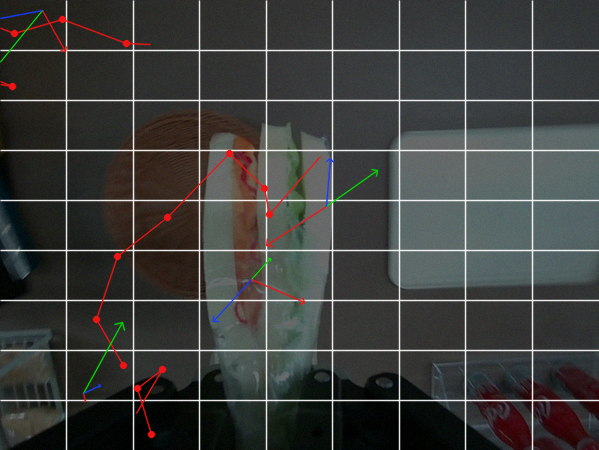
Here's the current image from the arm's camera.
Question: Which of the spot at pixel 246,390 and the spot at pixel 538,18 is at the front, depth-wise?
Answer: I'd say the spot at pixel 246,390.

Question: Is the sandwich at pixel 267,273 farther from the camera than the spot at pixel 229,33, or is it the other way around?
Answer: It's the spot at pixel 229,33.

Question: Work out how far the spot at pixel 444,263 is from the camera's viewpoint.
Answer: Depth: 63.1 cm.

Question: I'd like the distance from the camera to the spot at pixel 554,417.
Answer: It's roughly 56.2 cm from the lens.

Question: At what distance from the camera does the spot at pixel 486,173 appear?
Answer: The camera is 59.8 cm from the spot at pixel 486,173.

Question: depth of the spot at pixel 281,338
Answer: 11.9 cm, roughly.

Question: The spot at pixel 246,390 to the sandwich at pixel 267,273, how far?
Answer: Straight line: 3.8 cm.

